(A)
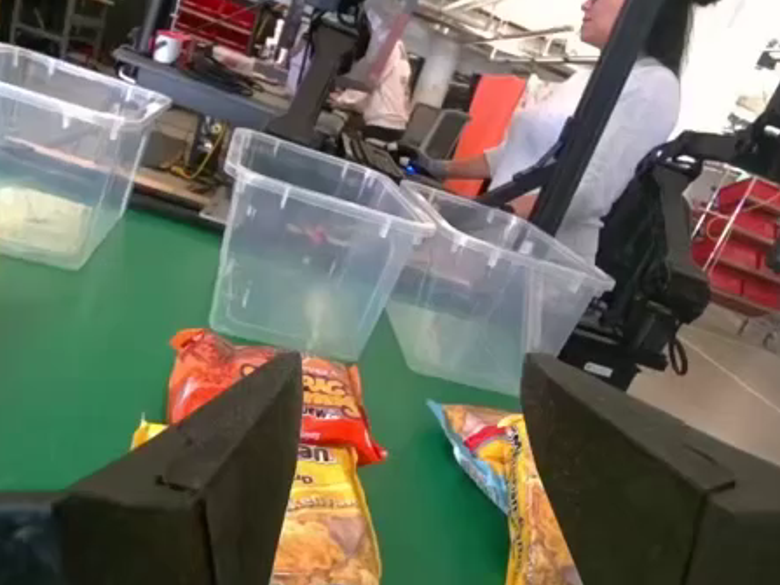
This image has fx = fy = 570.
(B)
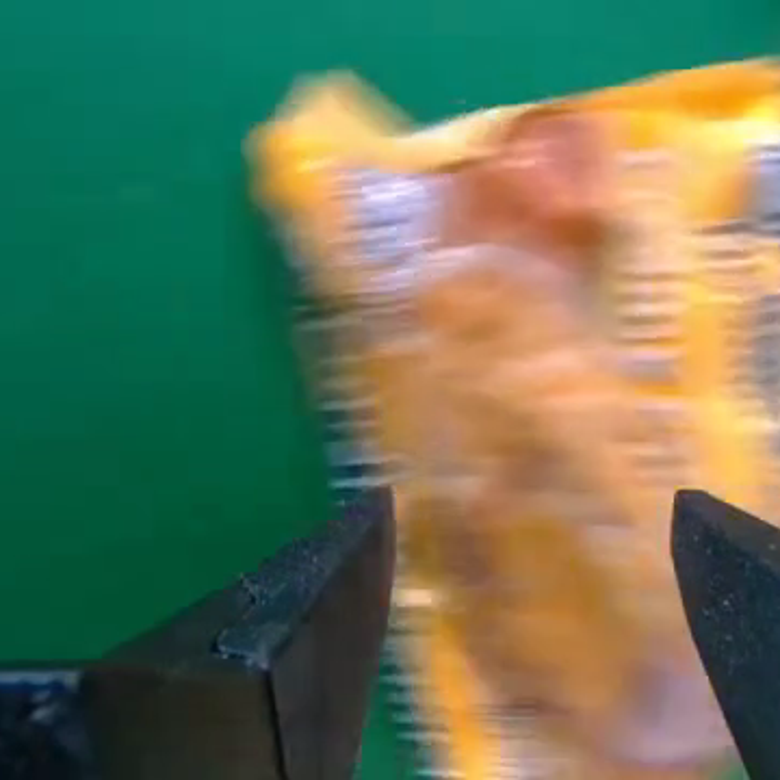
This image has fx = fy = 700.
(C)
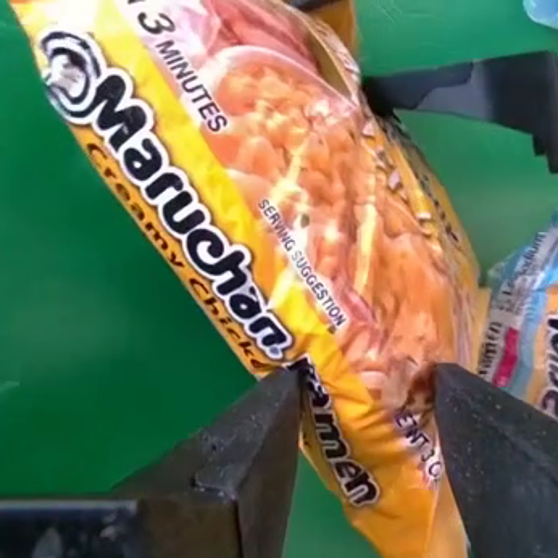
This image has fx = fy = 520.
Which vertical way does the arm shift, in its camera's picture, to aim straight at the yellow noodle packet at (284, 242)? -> Up.
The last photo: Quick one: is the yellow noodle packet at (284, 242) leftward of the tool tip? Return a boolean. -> True
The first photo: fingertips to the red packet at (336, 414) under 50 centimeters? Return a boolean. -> True
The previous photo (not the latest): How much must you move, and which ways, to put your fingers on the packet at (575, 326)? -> 1 centimeter right, 3 centimeters up and 1 centimeter forward.
